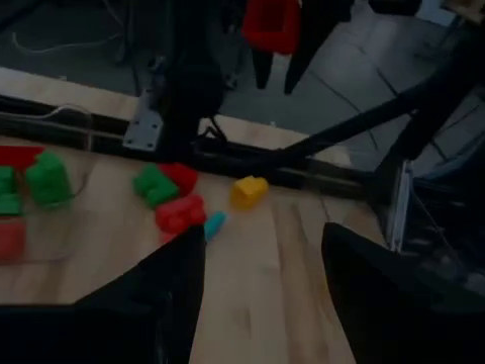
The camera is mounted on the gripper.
(1) A list of the two items meant to run from right to left was accidentally written left to right. Which item heads that mistaken list, the green block located at (x=46, y=176) or the red block located at (x=181, y=212)?
(1) the red block (2) the green block
Solution: 2
(2) A curtain drawn sideways across the camera's view hides the green block located at (x=46, y=176) sooner than the red block located at (x=181, y=212). Was it drawn from the left or right?
(1) left (2) right
Solution: 1
